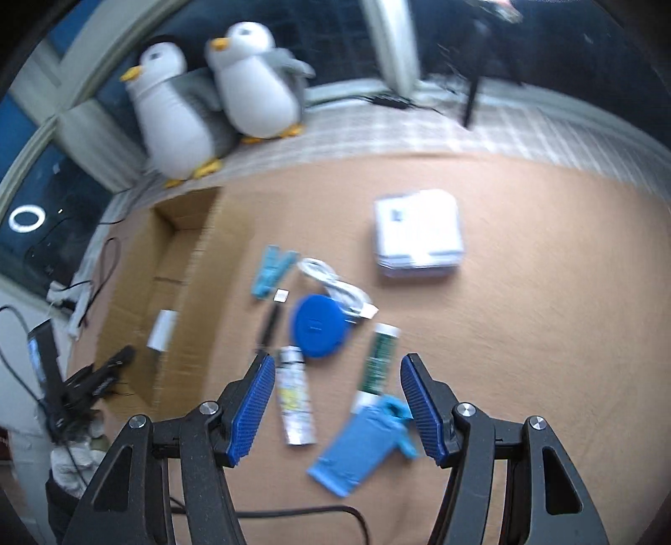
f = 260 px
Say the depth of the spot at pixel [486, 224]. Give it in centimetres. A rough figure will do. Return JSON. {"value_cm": 21}
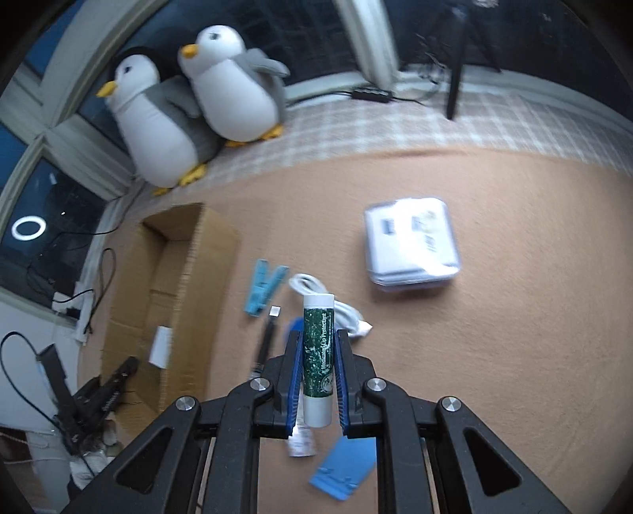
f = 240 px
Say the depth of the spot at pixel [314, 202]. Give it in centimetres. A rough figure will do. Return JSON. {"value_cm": 25}
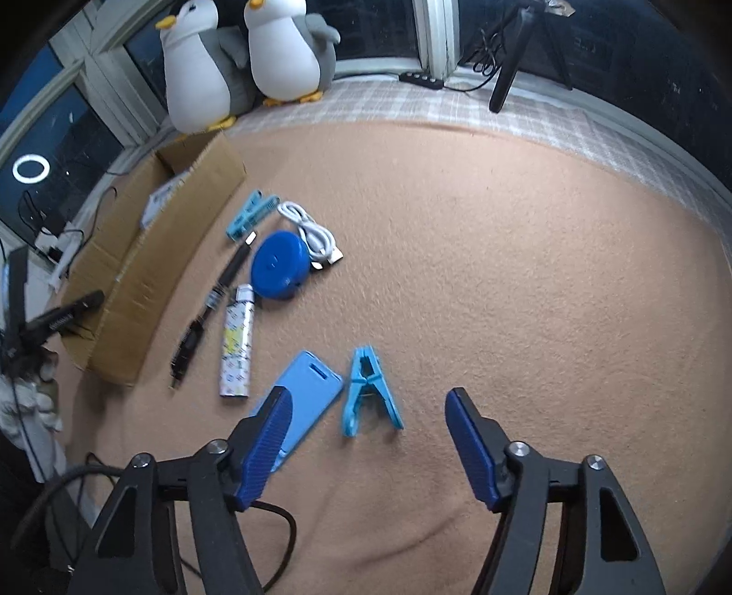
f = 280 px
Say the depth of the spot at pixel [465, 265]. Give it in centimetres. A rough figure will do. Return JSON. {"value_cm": 18}
